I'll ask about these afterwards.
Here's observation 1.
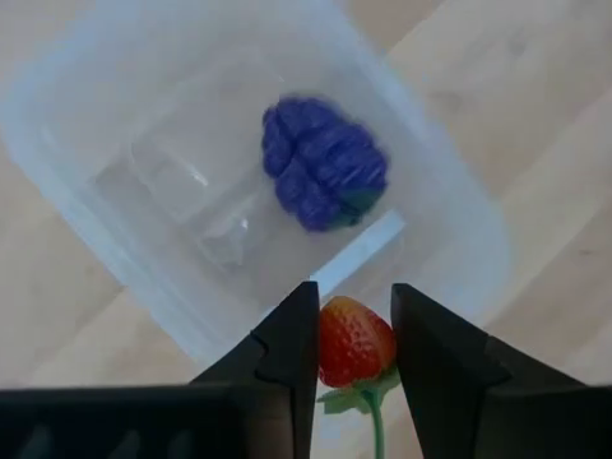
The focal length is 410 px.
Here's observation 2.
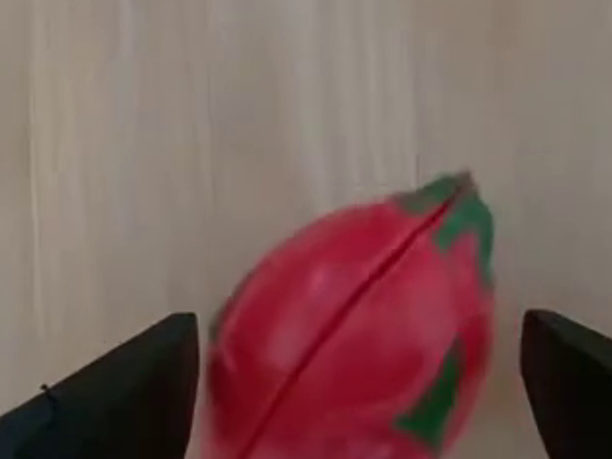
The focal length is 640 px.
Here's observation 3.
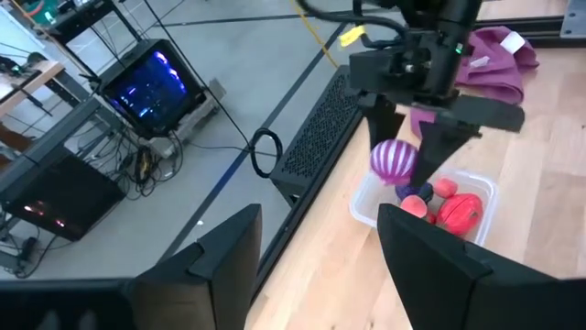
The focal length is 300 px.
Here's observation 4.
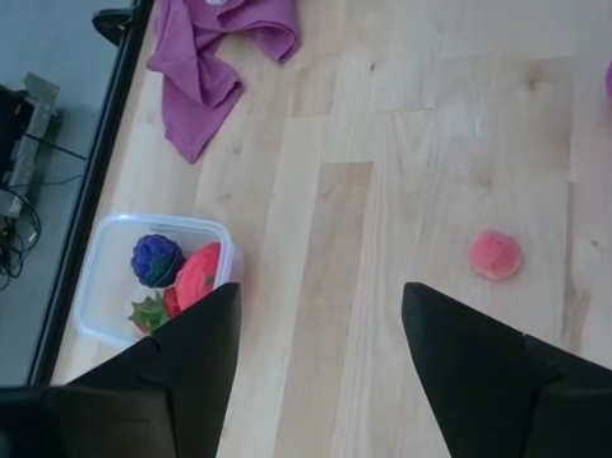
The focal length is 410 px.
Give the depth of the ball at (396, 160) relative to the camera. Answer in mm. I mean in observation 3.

295

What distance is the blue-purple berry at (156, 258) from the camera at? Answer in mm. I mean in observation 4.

371

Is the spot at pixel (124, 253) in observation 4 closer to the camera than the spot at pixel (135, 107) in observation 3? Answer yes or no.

Yes

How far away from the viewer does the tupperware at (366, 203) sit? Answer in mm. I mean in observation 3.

456

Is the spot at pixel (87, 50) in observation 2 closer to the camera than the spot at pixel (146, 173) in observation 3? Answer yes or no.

Yes

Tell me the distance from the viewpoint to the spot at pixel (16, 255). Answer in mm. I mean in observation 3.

2169

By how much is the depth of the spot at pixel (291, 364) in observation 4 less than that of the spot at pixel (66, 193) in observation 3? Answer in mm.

1670

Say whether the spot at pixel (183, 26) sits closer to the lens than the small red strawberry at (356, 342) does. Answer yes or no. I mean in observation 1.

No

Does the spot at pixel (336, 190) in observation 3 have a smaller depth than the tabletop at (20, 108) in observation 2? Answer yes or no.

No

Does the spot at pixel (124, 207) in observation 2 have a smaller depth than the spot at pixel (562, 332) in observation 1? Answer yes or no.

Yes

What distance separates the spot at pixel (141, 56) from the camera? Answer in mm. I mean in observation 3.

1972

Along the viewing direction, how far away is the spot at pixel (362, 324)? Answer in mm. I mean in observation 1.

98

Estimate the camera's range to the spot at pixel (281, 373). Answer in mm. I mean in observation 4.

338

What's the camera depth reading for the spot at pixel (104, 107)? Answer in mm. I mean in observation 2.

151

